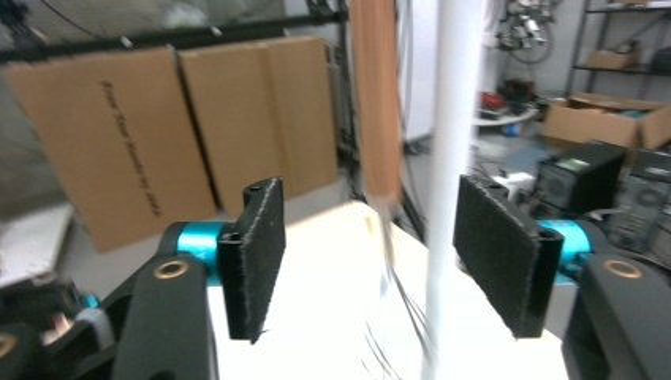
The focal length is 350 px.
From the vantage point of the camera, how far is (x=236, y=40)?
6.028ft

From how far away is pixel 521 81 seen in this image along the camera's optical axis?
2908 mm

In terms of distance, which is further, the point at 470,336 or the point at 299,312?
the point at 299,312

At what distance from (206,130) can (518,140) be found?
220.9 cm

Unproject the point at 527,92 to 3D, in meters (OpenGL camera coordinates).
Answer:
(1.620, 0.816, -2.889)

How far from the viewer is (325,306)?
501 millimetres

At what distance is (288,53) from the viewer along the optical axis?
5.947ft

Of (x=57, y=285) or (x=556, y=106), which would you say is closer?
(x=57, y=285)

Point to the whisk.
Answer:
[375,119]

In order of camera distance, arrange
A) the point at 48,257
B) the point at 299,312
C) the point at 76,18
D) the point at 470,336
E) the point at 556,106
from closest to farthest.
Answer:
the point at 470,336 < the point at 299,312 < the point at 48,257 < the point at 76,18 < the point at 556,106

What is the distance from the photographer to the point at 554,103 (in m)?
2.346

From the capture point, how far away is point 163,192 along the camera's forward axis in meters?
1.827

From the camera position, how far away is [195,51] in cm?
167.3

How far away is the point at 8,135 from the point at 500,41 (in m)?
3.305

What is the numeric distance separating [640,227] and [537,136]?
139.8cm

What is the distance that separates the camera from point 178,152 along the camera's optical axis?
1791 millimetres

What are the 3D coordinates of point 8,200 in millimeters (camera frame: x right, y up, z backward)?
(-2028, -69, -2115)

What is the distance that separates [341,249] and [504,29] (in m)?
2.778
